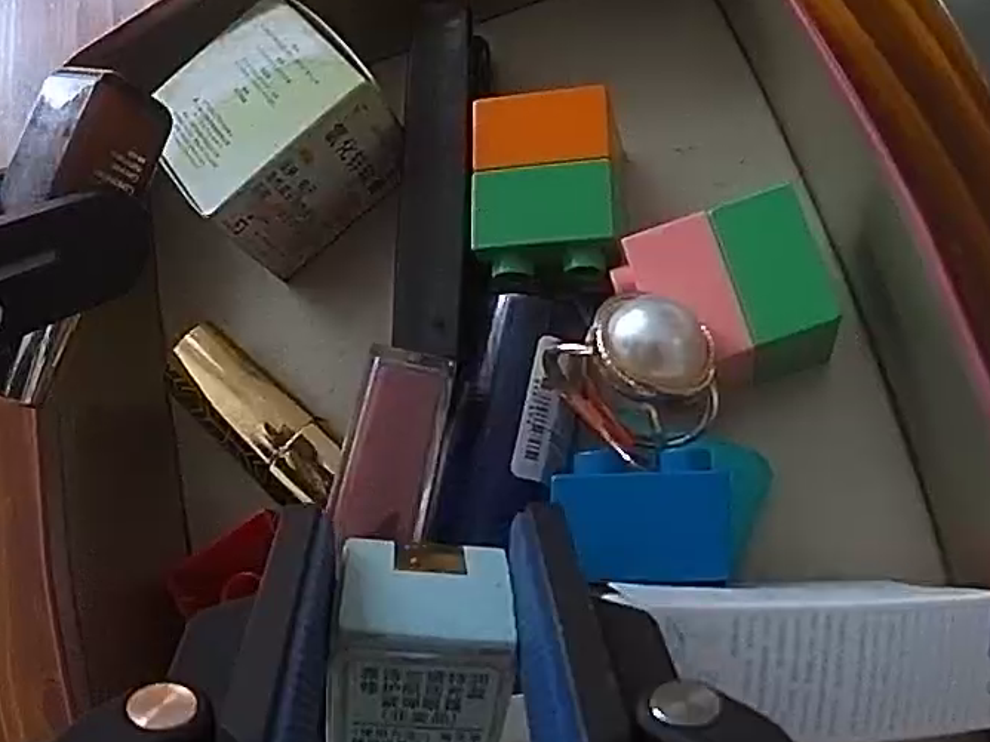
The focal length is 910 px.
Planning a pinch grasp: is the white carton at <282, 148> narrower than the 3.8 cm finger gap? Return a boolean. false
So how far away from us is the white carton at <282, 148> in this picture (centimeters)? ~20.0 cm
